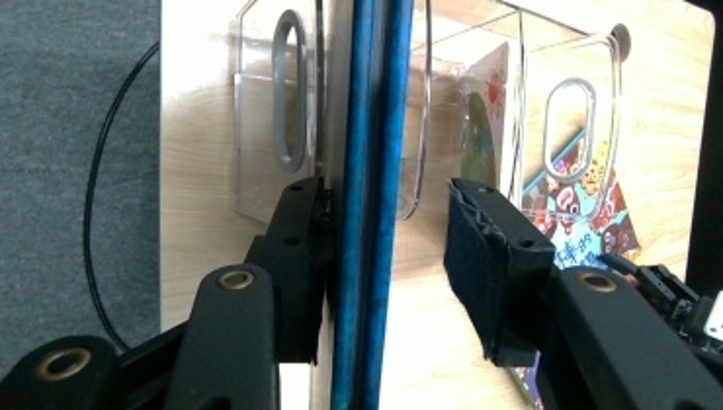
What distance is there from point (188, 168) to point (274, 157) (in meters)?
0.066

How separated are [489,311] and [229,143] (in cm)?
27.7

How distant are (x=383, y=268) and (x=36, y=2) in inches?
38.56

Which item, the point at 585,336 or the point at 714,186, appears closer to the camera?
the point at 585,336

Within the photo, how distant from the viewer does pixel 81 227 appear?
0.819m

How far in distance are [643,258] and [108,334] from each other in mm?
994

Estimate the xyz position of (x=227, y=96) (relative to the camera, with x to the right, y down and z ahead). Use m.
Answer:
(-0.101, -0.082, 0.316)

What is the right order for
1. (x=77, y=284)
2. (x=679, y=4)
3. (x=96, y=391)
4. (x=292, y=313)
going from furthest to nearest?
(x=77, y=284) → (x=679, y=4) → (x=292, y=313) → (x=96, y=391)

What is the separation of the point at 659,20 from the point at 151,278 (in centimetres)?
100.5

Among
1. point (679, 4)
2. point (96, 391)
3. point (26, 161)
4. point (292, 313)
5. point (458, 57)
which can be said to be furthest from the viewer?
point (26, 161)

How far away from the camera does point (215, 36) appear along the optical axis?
1.012 ft

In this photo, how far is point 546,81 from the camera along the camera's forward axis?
0.496 metres

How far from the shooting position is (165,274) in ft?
0.997

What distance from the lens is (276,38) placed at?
236 millimetres

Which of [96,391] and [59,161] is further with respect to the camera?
[59,161]

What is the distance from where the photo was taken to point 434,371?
0.449 meters

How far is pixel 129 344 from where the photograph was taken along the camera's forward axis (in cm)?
88.5

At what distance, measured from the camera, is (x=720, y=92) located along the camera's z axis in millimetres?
1165

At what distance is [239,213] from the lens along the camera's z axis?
12.91 inches

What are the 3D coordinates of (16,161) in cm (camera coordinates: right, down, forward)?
(-63.9, -8.1, 75.4)

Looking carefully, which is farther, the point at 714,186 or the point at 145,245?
the point at 714,186

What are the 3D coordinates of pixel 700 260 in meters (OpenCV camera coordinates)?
(0.866, 0.143, 1.110)

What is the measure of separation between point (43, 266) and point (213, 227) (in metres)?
0.699
